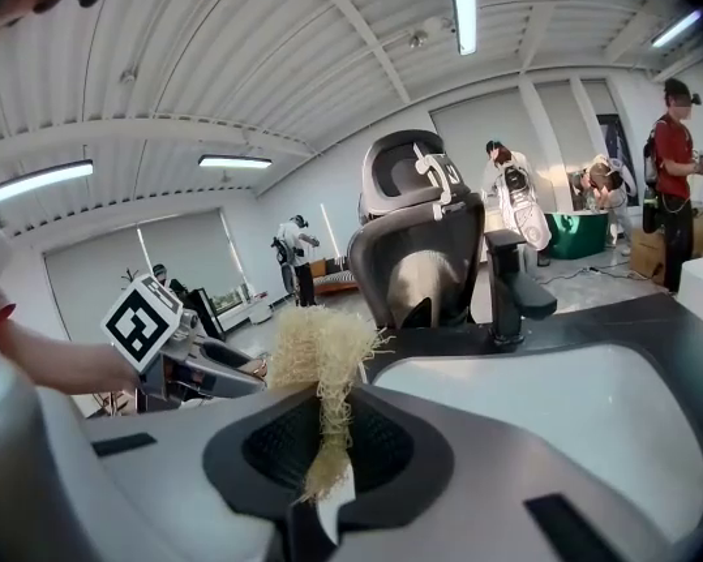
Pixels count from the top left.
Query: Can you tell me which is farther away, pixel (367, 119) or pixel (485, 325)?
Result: pixel (367, 119)
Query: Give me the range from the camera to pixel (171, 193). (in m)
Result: 2.64
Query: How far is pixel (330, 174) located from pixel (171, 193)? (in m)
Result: 3.06
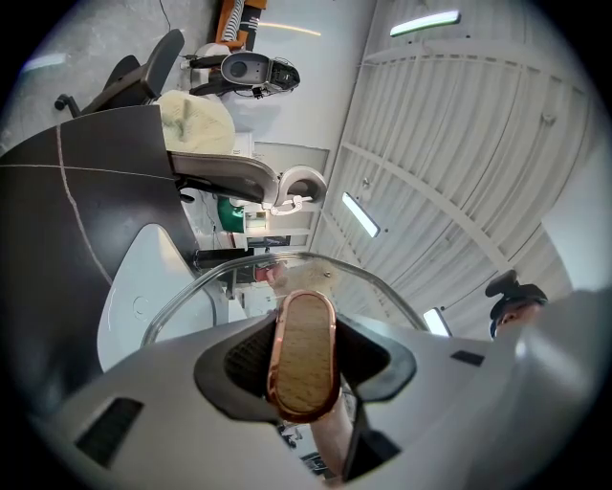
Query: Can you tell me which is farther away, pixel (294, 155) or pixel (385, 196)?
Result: pixel (294, 155)
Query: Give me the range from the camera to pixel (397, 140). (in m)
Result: 1.73
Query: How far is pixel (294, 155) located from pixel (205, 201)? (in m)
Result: 2.12
